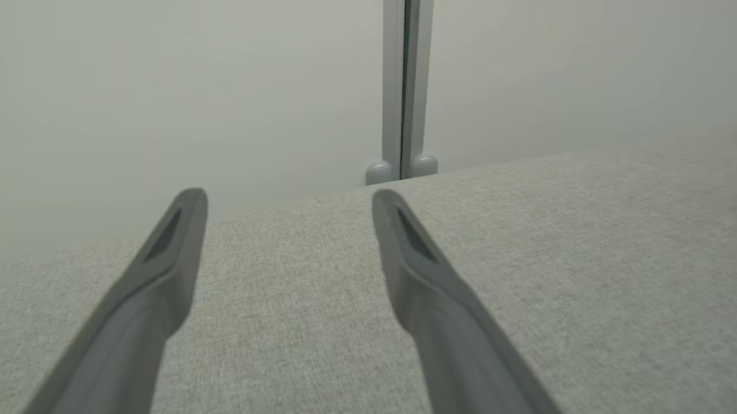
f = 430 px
Query: Quick one: depth of point column 58, row 124 in m?
Result: 0.461 m from the camera.
Query: What depth does the camera see point column 528, row 296 at in m?
Result: Maybe 0.212 m.
Query: I want to know how far point column 503, row 289 is from the camera. Use m.
Result: About 0.216 m.
Query: Tell me the distance from the viewpoint to point column 301, row 8. Use m.
Result: Looks like 0.496 m.
Query: I want to know how far point column 567, row 131 is from the camera. Use m.
Result: Roughly 0.724 m.
Query: Let me check the distance from point column 58, row 124 to point column 301, row 8. Use m.
Result: The distance is about 0.325 m.
Query: how far apart point column 217, row 405 and point column 567, row 131
Use m.
Result: About 0.700 m.
